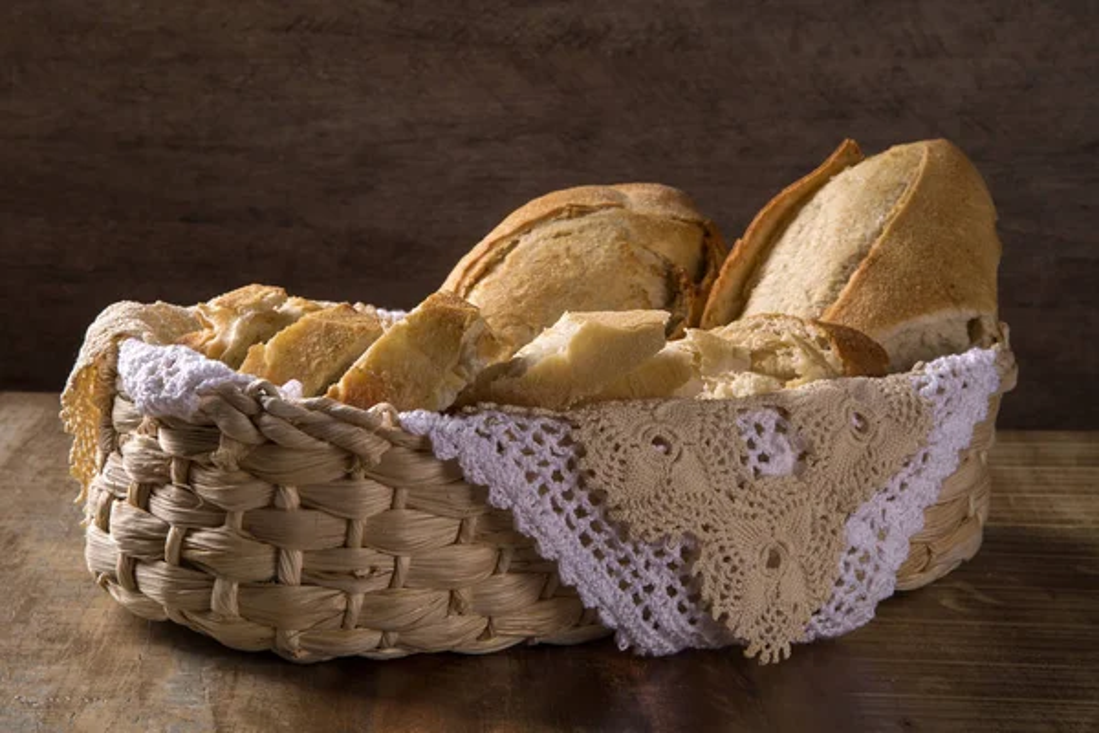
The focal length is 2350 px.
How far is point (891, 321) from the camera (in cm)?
93.8
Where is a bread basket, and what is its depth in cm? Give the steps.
Pixel: (365, 530)
Edge pixels: (87, 515), (973, 552)
Span in pixels = √((973 − 87)² + (552 − 515)²) = 887 px
Real span ≈ 31.0 cm
Distance from the camera = focal length × real span / span in pixels = 2350 × 31.0 / 887 = 82.1 cm
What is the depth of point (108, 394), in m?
0.860
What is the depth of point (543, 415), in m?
0.819
